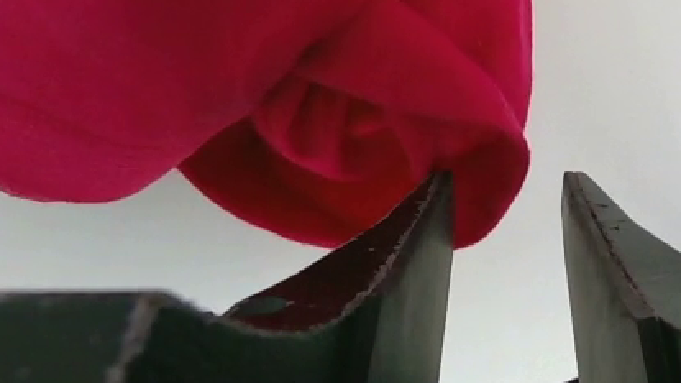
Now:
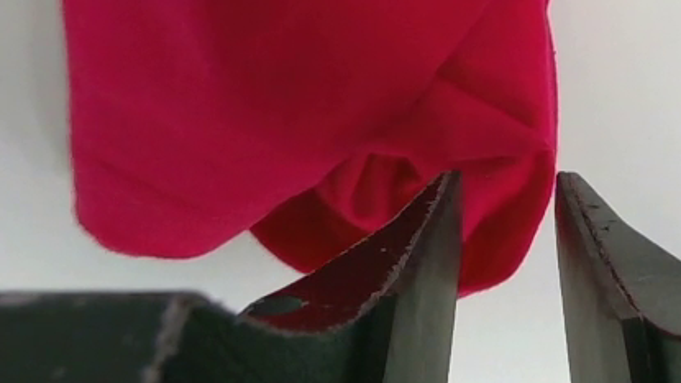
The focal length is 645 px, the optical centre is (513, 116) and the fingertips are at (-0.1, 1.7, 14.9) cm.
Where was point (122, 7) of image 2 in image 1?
out of view
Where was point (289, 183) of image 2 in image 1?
[212, 111]
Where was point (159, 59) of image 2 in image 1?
out of view
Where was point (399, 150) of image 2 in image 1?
[341, 78]
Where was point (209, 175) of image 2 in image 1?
[114, 101]
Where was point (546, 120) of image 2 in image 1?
[519, 47]
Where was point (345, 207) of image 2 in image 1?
[282, 143]
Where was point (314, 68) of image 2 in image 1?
out of view
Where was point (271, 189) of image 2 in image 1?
[191, 118]
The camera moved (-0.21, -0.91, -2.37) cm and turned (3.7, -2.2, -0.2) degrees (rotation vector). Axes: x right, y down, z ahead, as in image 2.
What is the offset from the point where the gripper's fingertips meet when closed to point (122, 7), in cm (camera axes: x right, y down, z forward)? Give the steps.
Match in image 1: out of view, so can't triangulate
Depth ≈ 14.2 cm
Right of the camera = (x - centre x) * depth / focal length = (122 - 513) * 14.2 / 645 = -8.6 cm
Down from the camera = (y - centre y) * depth / focal length = (7 - 116) * 14.2 / 645 = -2.4 cm
From the fingertips = (right, down, depth) - fingertips = (-8.6, -2.4, 14.2) - (-0.1, 1.7, 14.9) = (-8.5, -4.1, -0.7) cm
Between the fingers? no
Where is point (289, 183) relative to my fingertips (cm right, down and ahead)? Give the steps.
Match in image 1: (212, 111)
Lens distortion: small
Without the rotation = (212, 111) rotated by (-3.7, 2.2, 0.2) degrees = (241, 151)
Shift in x = 241 - 289 = -48 px
Pixels from centre = 241 - 513 = -272 px
Depth = (focal length * move right - pixels from centre * move ahead) / shift = (645 * (-0.21) - (-272) * (-2.37)) / (-48) = (-135.45 - 644.64) / (-48) = -780.09 / (-48) = 16.3 cm
Right of the camera = (x - centre x) * depth / focal length = (289 - 513) * 16.3 / 645 = -5.7 cm
Down from the camera = (y - centre y) * depth / focal length = (183 - 116) * 16.3 / 645 = 1.7 cm
From the fingertips = (right, down, depth) - fingertips = (-5.7, 1.7, 16.3) - (-0.1, 1.7, 14.9) = (-5.6, 0.0, 1.4) cm
Between the fingers? no
